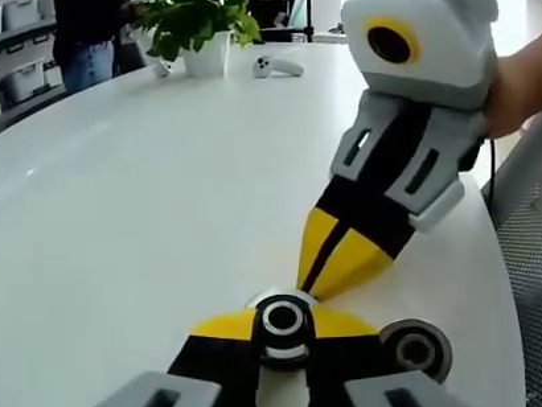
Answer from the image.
i need the depth for the wheel at (280, 323)
=> 12.1 centimeters
In terms of depth, which comes first from the camera: the surface at (269, 28) or the surface at (271, 98)?
=> the surface at (271, 98)
Say the depth of the surface at (111, 230).
=> 20.7 centimeters
